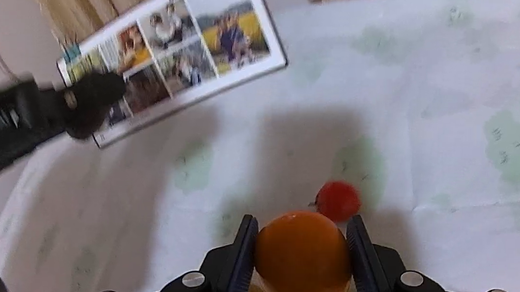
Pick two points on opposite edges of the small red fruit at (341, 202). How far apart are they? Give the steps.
Real span ≈ 2.8 cm
Edge pixels: (320, 189), (358, 213)
Apparent span = √((358 − 320)² + (213 − 189)²) = 45 px
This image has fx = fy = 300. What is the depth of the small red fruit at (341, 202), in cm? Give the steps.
Depth = focal length × real span ÷ apparent span = 300 × 2.8 ÷ 45 = 18.7 cm
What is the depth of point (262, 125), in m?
0.28
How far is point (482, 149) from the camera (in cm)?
18.7
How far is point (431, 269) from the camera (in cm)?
14.8
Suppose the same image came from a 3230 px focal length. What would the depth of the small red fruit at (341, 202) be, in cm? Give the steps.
Depth = focal length × real span ÷ apparent span = 3230 × 2.8 ÷ 45 = 201.0 cm
